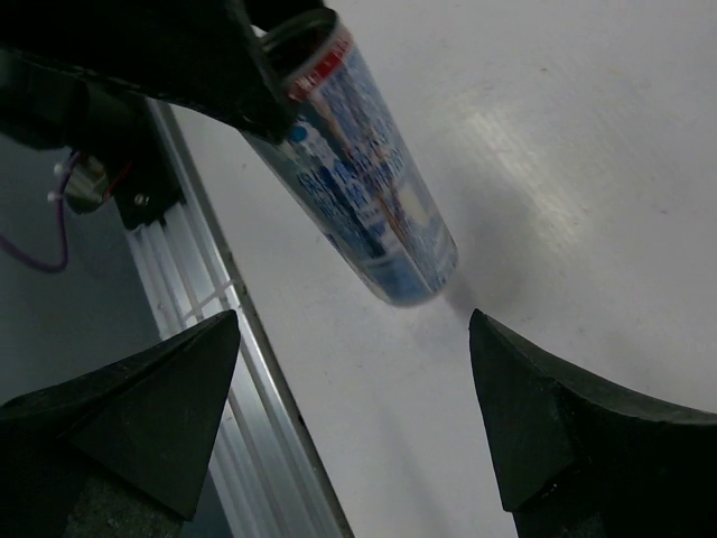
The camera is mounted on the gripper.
I need to know which of the can at (361, 172) and the spot at pixel (232, 296) is farther from the camera.

the spot at pixel (232, 296)

Looking at this photo, what's the depth of the spot at pixel (322, 316)? No need to be exact.

342 mm

How much is the distance from the can at (361, 172) to the spot at pixel (530, 65)? No need to be exact.

207 mm

